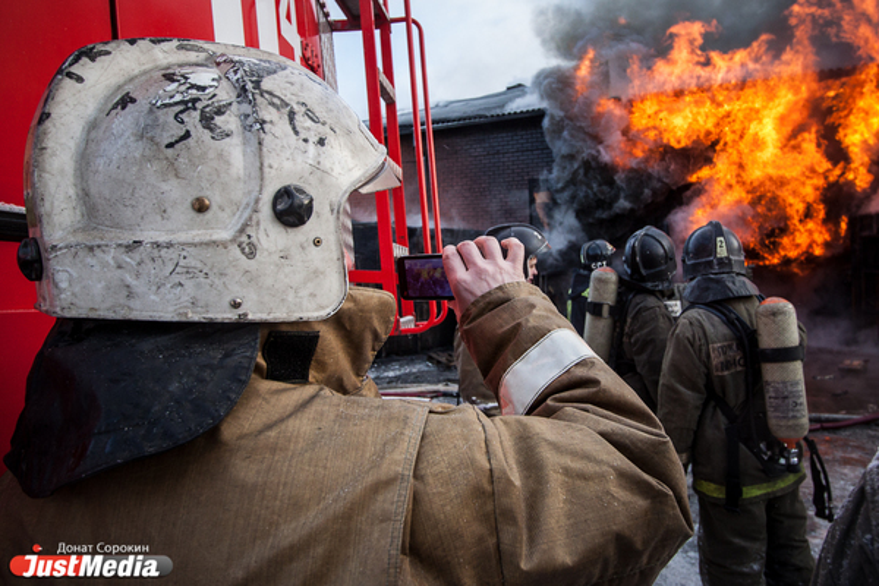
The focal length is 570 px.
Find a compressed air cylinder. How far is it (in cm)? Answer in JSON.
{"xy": [783, 371], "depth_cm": 198.1}
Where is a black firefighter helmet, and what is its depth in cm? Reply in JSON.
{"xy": [522, 236], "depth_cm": 232.0}
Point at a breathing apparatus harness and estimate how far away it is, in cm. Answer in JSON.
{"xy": [759, 427], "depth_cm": 210.5}
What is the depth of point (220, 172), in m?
0.891
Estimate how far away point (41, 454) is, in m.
0.800
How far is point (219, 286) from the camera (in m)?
0.884
